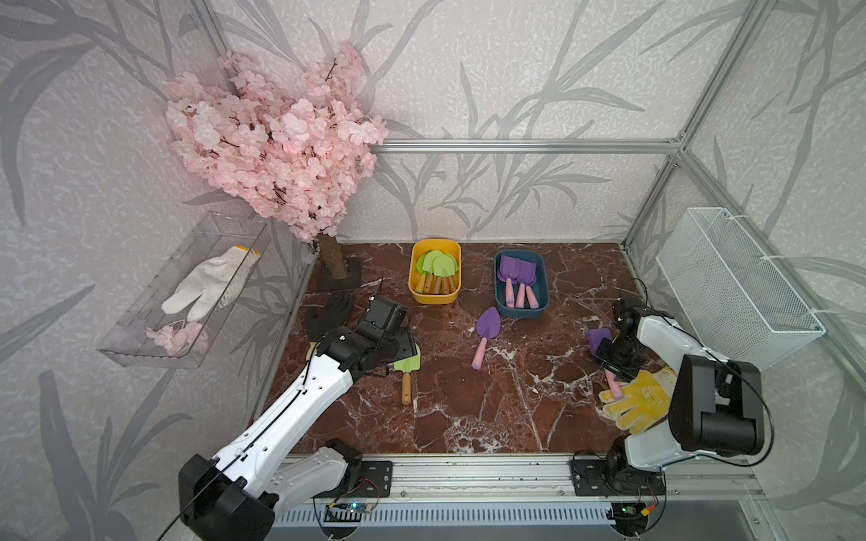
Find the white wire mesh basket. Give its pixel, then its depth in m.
(730, 306), 0.797 m
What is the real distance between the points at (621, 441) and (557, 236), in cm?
76.4
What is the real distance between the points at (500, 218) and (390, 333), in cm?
73.3
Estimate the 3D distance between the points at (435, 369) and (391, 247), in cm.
50.3
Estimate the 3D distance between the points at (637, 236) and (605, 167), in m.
0.32
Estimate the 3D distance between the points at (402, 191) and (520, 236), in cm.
47.1
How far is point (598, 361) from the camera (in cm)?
81.6
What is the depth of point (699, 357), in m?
0.48
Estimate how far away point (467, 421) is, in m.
0.83
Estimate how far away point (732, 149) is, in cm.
81.6
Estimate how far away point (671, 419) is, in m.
0.50
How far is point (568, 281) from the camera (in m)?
1.12
